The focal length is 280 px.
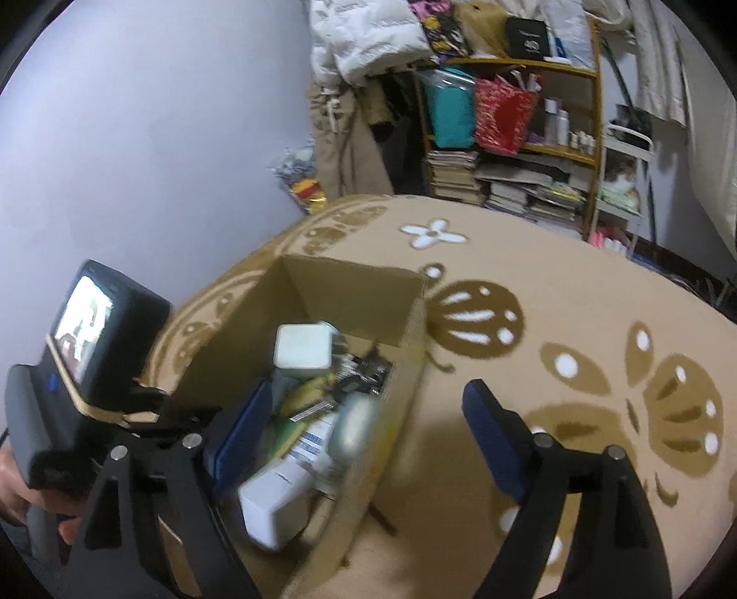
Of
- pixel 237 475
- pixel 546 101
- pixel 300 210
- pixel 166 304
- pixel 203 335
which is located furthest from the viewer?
pixel 300 210

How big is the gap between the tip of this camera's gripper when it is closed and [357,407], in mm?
55

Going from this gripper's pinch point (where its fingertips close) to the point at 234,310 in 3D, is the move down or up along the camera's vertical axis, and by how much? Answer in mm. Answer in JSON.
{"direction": "up", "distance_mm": 33}

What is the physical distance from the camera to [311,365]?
239 mm

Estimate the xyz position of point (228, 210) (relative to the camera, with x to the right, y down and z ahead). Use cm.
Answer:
(-60.1, -41.9, 108.6)

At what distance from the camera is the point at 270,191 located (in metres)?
1.195

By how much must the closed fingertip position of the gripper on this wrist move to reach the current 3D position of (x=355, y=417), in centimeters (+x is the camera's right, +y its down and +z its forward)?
(-0.8, 3.4, 4.2)

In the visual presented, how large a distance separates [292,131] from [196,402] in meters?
1.316

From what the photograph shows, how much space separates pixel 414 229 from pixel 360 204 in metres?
0.199

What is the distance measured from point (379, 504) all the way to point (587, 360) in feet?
0.812

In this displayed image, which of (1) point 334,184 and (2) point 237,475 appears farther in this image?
(1) point 334,184

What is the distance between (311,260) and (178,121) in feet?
3.587

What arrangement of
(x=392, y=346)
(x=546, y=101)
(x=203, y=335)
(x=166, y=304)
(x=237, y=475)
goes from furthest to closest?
(x=546, y=101)
(x=203, y=335)
(x=392, y=346)
(x=166, y=304)
(x=237, y=475)

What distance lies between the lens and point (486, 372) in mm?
254

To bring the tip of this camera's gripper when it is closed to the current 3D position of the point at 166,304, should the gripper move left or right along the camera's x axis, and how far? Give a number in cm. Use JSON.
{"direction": "left", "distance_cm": 9.2}

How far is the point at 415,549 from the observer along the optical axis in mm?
157

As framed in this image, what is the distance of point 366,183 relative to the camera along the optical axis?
45.35 inches

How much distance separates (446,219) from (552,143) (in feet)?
2.497

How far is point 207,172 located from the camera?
945mm

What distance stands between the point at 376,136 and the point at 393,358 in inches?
42.73

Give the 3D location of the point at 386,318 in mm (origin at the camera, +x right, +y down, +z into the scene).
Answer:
(18, 11, 268)

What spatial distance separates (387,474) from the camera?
20.9 centimetres

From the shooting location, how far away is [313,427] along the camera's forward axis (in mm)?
225

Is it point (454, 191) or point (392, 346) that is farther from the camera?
point (454, 191)

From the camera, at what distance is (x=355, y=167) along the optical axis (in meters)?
1.110

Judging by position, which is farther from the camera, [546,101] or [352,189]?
[352,189]

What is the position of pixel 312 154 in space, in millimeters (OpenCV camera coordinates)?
(-243, -685, 1133)
